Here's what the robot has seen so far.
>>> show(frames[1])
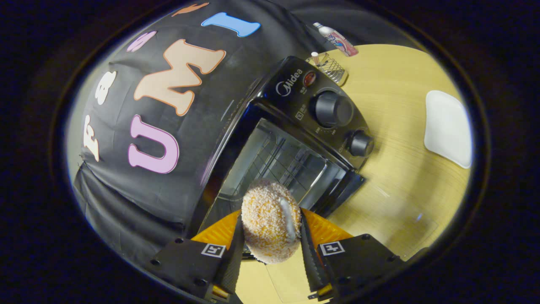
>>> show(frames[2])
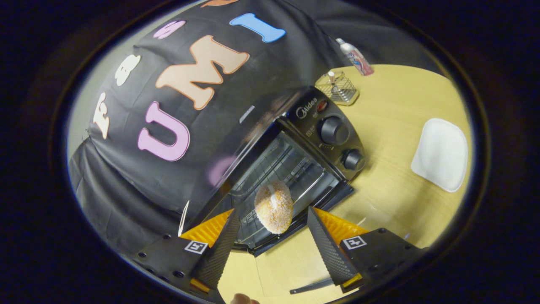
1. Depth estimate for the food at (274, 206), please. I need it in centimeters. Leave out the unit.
15.8
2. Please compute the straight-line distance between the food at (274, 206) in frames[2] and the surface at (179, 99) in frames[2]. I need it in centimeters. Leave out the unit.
70.5
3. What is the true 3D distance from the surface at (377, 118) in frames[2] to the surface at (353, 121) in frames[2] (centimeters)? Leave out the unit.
7.0
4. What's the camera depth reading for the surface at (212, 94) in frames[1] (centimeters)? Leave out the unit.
50.1
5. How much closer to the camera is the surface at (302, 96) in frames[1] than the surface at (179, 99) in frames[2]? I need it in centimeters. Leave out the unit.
42.1
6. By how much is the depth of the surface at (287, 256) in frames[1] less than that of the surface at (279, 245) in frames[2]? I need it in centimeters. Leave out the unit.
13.7
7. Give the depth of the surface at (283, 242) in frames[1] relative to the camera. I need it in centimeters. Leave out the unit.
9.0
